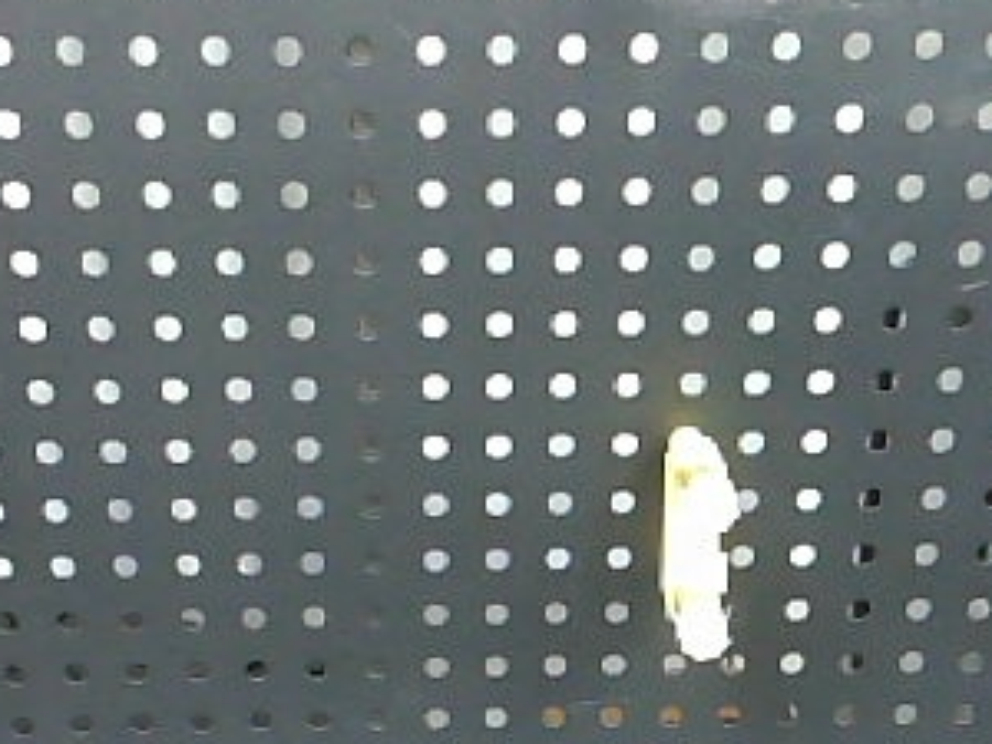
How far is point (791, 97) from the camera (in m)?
0.367
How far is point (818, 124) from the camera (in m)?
0.371
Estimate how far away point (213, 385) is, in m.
0.394
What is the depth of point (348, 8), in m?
0.357
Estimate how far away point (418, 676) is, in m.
0.434
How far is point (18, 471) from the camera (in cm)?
40.1
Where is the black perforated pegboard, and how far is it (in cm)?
(160, 573), 41.6 cm
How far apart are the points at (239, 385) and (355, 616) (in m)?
0.070
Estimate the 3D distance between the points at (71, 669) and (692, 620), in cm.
16.3
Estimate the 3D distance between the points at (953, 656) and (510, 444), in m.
0.133
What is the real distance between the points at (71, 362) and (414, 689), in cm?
12.3
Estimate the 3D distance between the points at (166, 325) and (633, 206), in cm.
11.3
